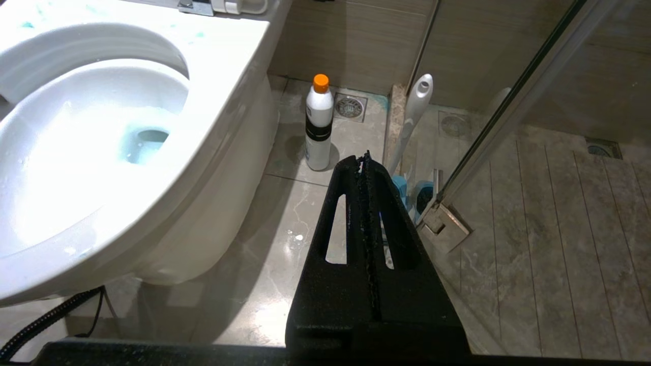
the spot at pixel x=27, y=37 vs the spot at pixel x=321, y=157, which is further away
spot at pixel x=321, y=157
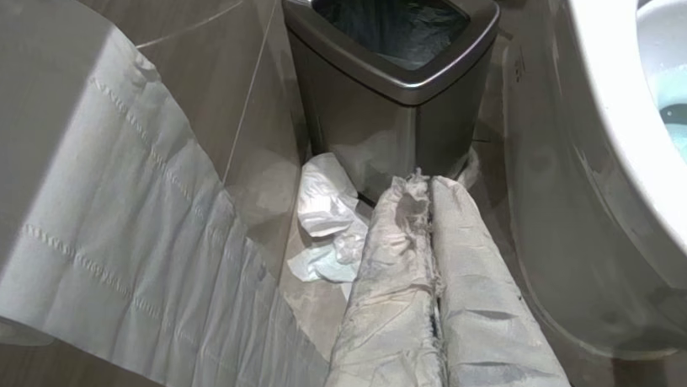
the spot at pixel x=575, y=319 vs the spot at pixel x=194, y=104, which is further away
spot at pixel x=575, y=319
